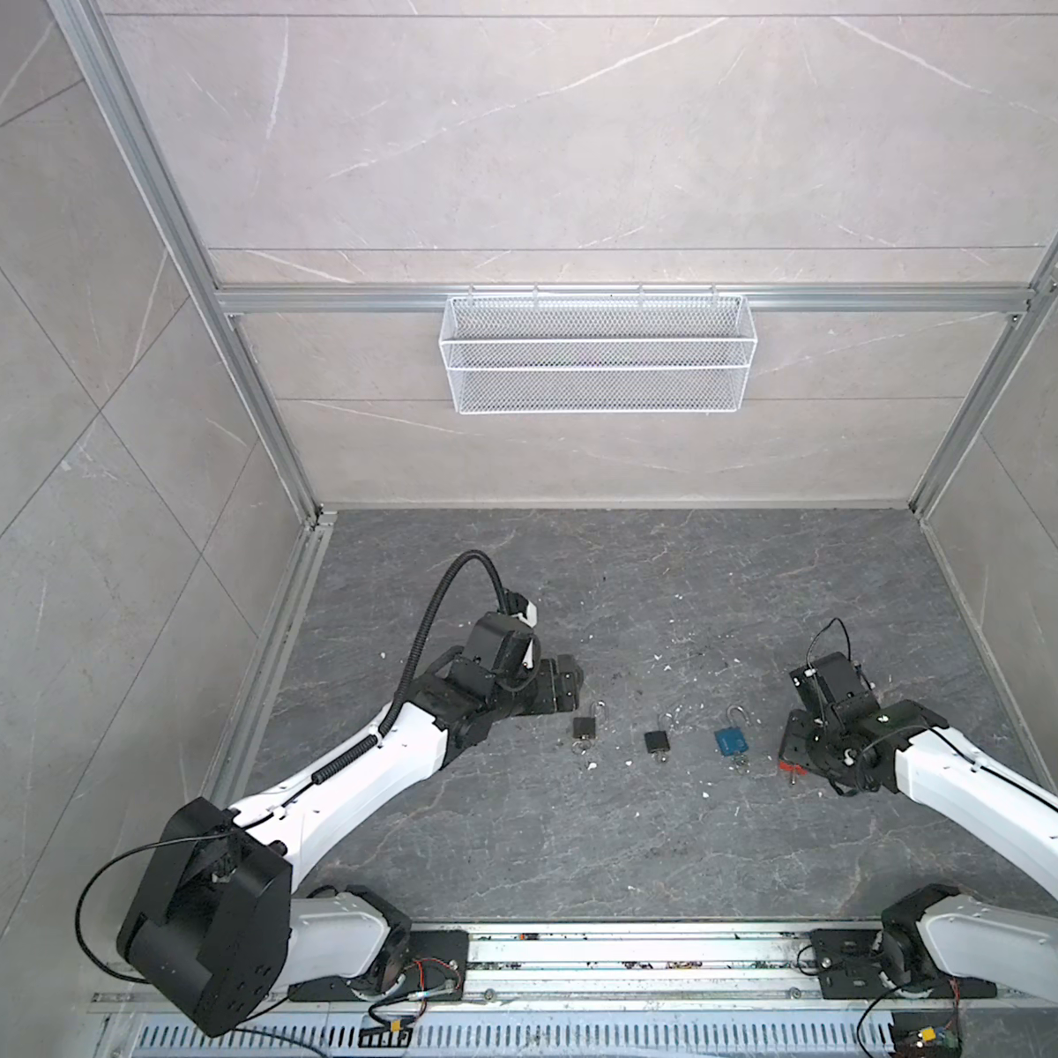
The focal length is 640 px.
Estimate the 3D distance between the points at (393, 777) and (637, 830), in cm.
42.6
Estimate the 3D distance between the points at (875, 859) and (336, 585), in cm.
92.5
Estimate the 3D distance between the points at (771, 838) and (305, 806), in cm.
61.5
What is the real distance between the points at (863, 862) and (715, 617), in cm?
41.0
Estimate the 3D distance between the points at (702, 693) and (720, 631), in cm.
12.2
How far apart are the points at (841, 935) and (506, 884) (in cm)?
41.1
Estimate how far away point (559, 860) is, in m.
0.831
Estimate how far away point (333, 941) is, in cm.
56.2
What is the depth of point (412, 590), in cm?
111.4
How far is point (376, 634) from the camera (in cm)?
105.8
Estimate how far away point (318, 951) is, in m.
0.543
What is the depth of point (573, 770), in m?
0.904
